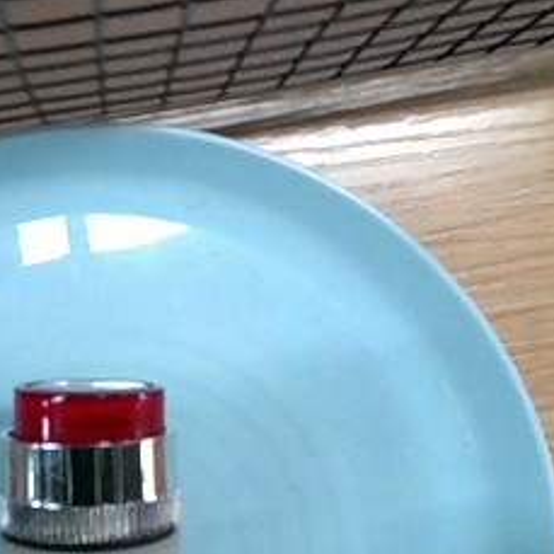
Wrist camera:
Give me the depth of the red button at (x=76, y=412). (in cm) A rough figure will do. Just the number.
14

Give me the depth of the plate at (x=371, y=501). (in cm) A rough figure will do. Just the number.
20

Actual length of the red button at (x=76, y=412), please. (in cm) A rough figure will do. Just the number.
2

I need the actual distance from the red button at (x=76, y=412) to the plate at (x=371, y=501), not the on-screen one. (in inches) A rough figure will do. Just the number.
4

